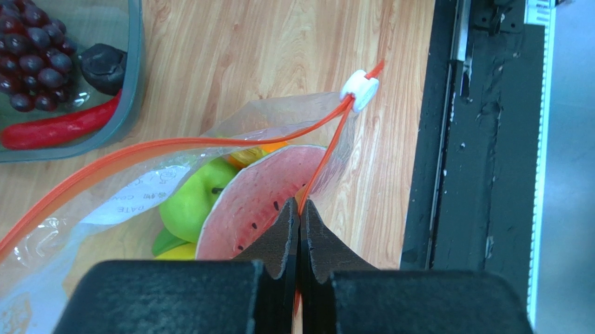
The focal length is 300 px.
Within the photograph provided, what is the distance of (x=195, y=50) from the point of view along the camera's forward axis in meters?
0.393

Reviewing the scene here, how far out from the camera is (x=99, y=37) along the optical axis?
38.8 centimetres

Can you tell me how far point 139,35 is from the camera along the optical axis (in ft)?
1.023

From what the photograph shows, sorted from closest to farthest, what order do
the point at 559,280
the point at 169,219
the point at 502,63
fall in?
the point at 169,219 < the point at 559,280 < the point at 502,63

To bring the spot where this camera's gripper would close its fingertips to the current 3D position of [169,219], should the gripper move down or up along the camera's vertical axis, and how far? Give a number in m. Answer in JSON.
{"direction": "down", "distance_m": 0.023}

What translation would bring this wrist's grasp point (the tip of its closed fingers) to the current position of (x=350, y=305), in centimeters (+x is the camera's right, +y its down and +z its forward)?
(0.6, -0.5, -11.8)

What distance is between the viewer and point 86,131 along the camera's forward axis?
35.5cm

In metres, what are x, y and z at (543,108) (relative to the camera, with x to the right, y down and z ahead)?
(0.322, -0.082, 0.397)

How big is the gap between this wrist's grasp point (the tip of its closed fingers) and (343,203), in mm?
229

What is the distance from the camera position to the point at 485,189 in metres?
0.378

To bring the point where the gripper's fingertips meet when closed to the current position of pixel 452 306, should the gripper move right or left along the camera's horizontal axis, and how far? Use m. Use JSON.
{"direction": "right", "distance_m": 0.016}

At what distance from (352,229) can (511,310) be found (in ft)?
1.127

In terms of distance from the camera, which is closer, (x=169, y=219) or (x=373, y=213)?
(x=169, y=219)

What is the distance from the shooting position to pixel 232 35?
1.307 ft

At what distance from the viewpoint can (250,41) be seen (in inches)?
15.68

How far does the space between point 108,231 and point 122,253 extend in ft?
0.104

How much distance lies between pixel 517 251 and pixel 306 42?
0.375 metres

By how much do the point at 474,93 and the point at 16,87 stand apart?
1.761 ft

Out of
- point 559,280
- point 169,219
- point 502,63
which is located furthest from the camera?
point 502,63

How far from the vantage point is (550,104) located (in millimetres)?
398

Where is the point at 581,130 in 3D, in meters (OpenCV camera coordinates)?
(0.370, -0.053, 0.395)

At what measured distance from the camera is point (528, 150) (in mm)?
387

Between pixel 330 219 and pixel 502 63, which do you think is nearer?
pixel 330 219

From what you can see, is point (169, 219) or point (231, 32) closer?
point (169, 219)

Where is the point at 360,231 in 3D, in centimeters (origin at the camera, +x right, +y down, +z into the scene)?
(7.2, 7.5, 36.7)

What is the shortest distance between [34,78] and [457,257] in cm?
52.2

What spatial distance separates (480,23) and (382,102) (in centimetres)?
18.0
